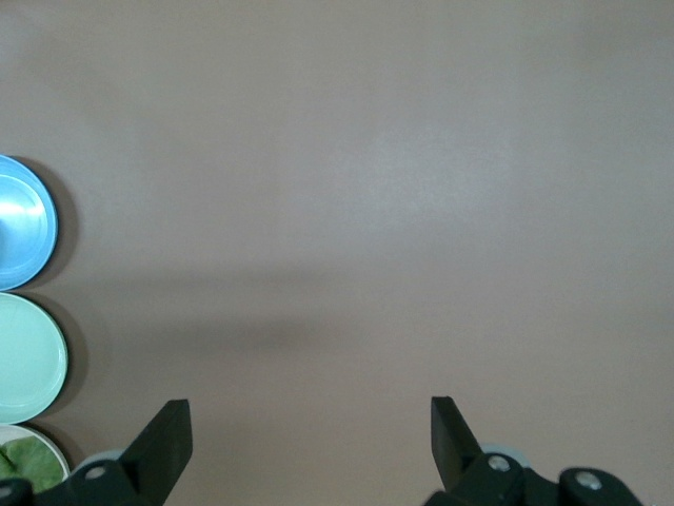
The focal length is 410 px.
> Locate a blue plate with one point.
<21, 221>
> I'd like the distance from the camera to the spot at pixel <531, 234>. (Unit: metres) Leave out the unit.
0.583
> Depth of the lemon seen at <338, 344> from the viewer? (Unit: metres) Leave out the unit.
Not visible
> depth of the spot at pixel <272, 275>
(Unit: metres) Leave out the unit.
0.596
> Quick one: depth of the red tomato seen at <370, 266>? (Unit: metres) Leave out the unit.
Not in frame
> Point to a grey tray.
No grey tray in view
